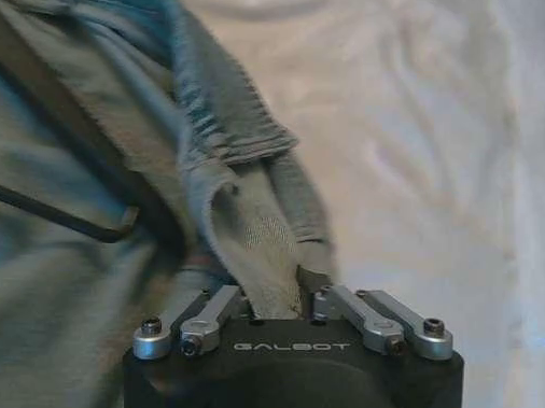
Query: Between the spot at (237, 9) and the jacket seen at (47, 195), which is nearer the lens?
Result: jacket seen at (47, 195)
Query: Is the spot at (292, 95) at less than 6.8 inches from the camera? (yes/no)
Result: no
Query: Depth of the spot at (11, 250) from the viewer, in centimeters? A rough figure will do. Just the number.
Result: 24
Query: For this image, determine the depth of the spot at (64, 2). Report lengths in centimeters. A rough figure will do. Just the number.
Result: 31
